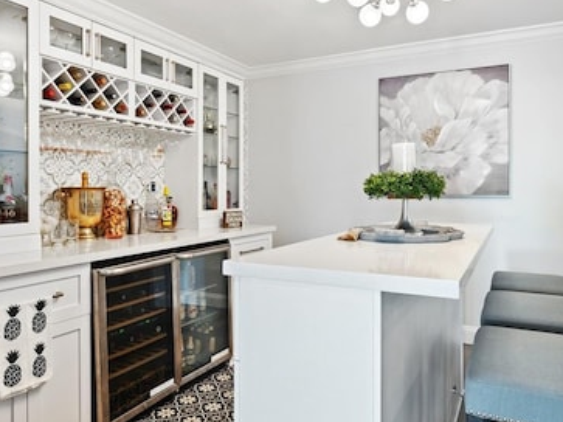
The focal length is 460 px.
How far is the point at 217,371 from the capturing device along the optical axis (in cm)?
309

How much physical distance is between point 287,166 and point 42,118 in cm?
220

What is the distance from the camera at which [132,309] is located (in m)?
2.49

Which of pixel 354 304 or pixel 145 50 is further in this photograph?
pixel 145 50

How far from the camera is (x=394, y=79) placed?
12.3 ft

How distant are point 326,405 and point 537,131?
2.93 metres

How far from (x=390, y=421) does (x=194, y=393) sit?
180 cm

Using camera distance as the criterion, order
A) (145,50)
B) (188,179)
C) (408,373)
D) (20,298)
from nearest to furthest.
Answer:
(408,373) < (20,298) < (145,50) < (188,179)

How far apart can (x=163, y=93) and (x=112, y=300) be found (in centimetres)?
144

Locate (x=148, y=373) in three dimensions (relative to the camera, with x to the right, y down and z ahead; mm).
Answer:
(-748, 909, 2574)

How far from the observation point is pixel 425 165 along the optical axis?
3.62 m

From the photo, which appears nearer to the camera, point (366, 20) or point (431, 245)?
point (431, 245)

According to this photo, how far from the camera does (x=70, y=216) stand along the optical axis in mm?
2667

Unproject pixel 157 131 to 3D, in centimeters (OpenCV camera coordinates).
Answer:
(-85, -55, 313)

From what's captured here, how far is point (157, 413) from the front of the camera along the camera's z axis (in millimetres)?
2498

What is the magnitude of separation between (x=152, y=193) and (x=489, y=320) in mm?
2337

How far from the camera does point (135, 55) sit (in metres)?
2.79

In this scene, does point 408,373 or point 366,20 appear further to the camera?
point 366,20

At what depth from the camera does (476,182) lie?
3.46 metres

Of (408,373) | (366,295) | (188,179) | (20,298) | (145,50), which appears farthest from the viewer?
(188,179)

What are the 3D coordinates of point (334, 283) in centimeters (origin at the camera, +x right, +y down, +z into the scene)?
(13, 18, 115)

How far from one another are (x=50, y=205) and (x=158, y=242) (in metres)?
0.69

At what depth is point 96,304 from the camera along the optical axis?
7.11 ft
